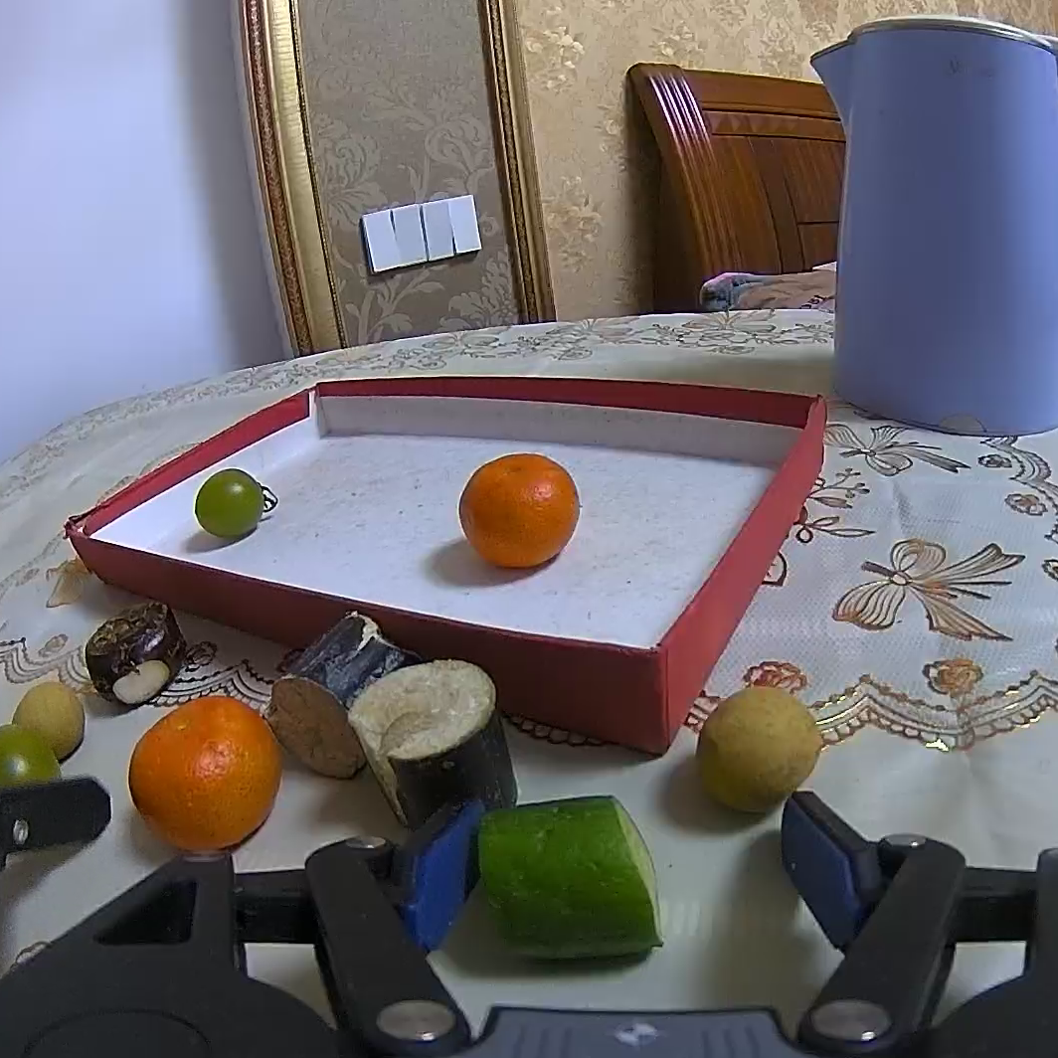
Input: Sweeping your gaze from the left side of the picture, which of the green fruit at <230, 502> or the orange at <518, 510> would you notice later?
Output: The orange
Input: Suppose the orange at <518, 510> and the green fruit at <230, 502> switched positions. On which side of the green fruit at <230, 502> would the orange at <518, 510> then be, left or right?
Output: Left
Input: To remove the part of the red tray at <725, 595> from the shot by discarding one half, right or left, which half goes?
Output: Right
